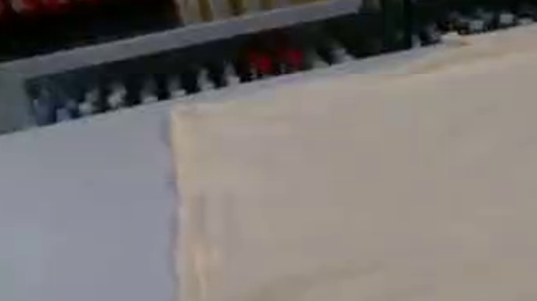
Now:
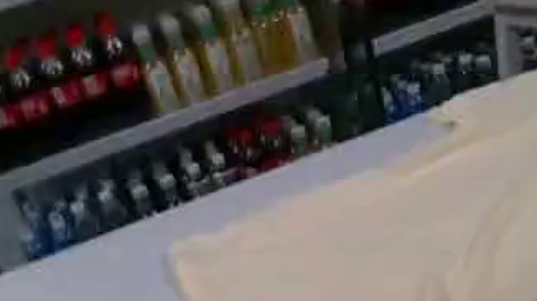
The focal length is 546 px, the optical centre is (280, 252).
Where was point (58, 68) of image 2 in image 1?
out of view
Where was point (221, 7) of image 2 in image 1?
out of view
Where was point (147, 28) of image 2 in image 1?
out of view
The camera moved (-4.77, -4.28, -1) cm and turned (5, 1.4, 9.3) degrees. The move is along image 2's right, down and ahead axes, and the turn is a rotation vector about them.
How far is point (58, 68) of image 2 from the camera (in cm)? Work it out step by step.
In image 1: out of view, so can't triangulate
Depth by eye ≈ 122.5 cm
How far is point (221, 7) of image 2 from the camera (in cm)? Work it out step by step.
In image 1: out of view, so can't triangulate
Depth by eye ≈ 128.3 cm
